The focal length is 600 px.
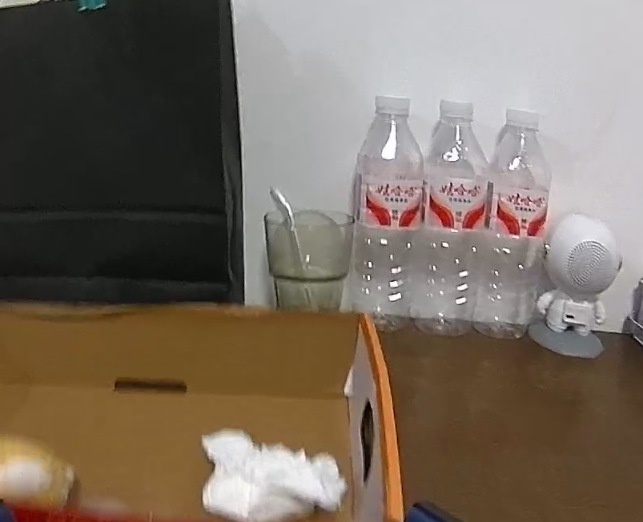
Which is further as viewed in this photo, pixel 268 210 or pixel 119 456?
pixel 268 210

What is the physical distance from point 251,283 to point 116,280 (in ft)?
0.52

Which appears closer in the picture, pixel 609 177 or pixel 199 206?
pixel 199 206

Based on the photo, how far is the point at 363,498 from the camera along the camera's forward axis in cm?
29.6

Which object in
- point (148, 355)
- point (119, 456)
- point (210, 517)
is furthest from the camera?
point (148, 355)

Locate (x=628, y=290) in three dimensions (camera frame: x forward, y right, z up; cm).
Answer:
(63.1, 36.1, -1.9)

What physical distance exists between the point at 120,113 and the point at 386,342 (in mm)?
321

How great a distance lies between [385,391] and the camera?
324 mm

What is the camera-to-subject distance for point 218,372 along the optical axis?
17.50 inches

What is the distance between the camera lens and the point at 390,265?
574mm

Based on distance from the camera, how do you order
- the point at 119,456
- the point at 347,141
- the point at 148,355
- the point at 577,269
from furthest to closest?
the point at 347,141 → the point at 577,269 → the point at 148,355 → the point at 119,456

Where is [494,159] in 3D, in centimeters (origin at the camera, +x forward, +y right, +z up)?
(57.0, 17.2, 10.3)

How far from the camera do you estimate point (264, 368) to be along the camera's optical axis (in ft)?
1.45

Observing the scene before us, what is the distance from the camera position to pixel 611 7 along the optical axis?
544 mm

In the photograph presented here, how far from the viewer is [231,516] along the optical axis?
305mm

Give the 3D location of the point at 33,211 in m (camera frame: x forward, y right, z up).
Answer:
(0.502, -0.261, 0.052)

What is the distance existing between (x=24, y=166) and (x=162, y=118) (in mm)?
140

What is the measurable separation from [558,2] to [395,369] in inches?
16.28

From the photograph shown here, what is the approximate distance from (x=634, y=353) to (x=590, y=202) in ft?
0.55

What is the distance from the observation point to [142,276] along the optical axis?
20.25 inches

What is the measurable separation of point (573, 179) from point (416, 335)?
0.24m

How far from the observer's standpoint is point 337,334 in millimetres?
436

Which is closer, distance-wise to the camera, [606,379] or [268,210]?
[606,379]
